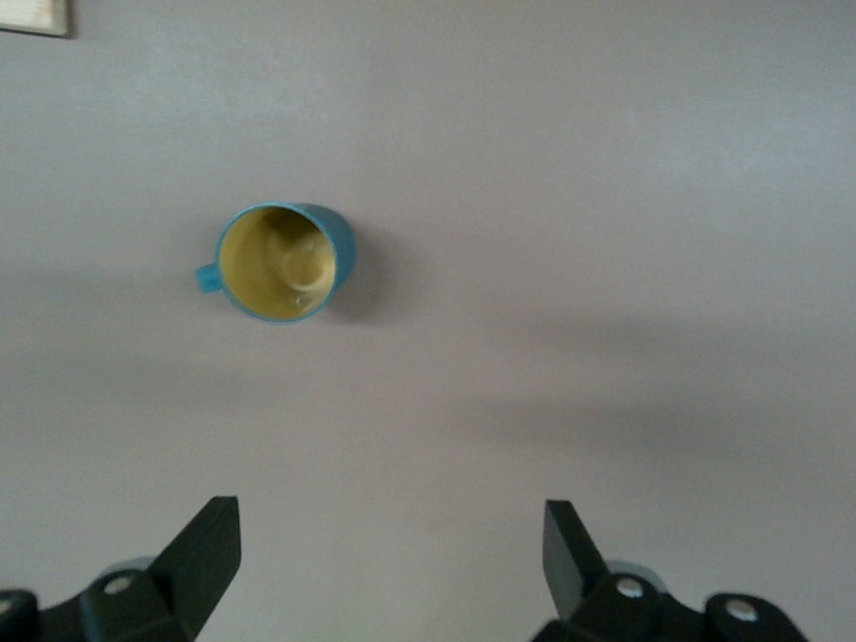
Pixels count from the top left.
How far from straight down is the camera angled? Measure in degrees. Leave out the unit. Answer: 14
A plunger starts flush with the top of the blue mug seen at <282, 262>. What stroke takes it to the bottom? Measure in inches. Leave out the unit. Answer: 3.6
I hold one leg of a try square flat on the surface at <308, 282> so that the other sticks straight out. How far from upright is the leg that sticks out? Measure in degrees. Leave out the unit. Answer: 5
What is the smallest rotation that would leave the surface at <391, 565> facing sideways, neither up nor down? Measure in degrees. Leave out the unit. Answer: 90
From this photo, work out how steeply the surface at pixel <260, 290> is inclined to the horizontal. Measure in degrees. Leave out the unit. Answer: 89
